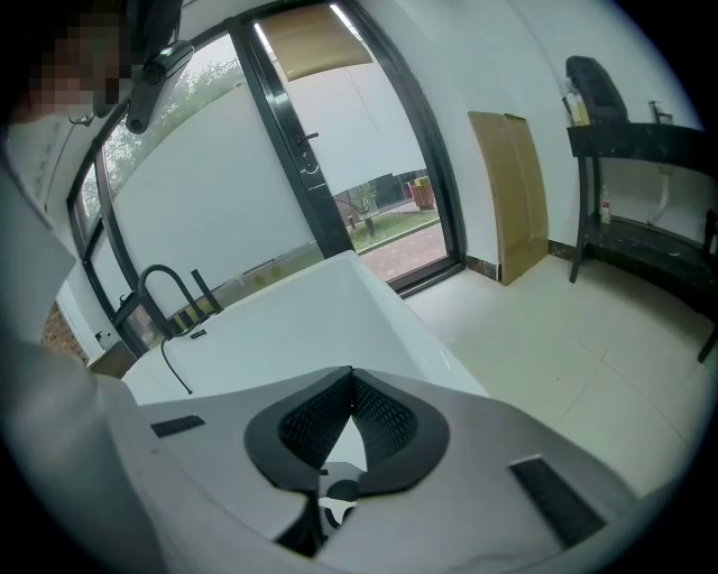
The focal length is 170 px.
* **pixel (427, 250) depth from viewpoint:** 114 centimeters
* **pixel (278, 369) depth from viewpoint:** 59 centimeters
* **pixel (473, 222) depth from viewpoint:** 89 centimeters
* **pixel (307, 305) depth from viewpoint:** 55 centimeters
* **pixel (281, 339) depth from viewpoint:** 57 centimeters
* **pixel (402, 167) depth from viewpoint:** 86 centimeters
